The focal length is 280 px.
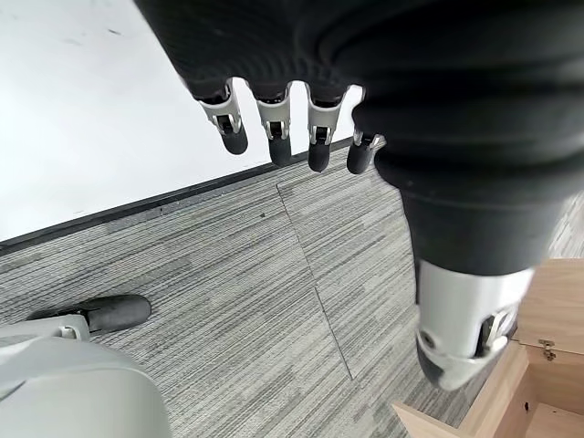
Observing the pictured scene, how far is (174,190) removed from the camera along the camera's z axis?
0.502 m

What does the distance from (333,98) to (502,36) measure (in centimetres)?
9.4

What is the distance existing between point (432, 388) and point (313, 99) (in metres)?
1.127

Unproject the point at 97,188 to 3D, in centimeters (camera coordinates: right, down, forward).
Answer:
(-30.2, -7.1, 43.0)

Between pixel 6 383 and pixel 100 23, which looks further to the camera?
pixel 100 23

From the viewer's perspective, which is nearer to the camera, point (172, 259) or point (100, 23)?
point (100, 23)

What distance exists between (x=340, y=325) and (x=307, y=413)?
23.1 cm

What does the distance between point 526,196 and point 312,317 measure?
0.736m

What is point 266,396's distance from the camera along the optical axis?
668 mm

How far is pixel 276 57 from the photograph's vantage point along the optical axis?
0.243ft

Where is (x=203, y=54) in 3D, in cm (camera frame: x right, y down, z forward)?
(-2.5, -4.8, 7.5)

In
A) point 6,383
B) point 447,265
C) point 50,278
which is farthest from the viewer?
point 50,278

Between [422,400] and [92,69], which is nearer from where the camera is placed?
[92,69]

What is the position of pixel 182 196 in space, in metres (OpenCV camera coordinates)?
(-0.249, -0.084, 0.616)

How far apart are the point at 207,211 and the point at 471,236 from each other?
0.631 meters

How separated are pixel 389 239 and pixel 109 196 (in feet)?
2.527

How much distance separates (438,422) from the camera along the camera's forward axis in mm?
700

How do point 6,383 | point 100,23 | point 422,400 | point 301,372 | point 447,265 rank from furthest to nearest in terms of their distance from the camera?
point 422,400, point 301,372, point 100,23, point 6,383, point 447,265

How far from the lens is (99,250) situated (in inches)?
21.08

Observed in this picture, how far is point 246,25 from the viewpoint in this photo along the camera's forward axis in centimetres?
6.5

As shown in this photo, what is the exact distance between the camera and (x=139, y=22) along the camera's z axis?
277 millimetres

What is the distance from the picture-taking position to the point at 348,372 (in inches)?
31.31

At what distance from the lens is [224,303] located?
0.639 metres
